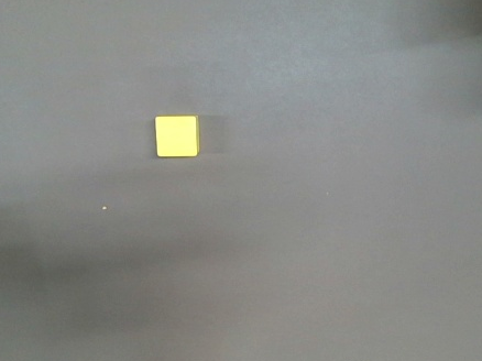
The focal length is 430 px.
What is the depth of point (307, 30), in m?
0.544
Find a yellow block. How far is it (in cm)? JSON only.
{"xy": [176, 132], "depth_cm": 51.8}
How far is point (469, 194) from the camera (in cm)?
60.4
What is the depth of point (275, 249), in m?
0.616
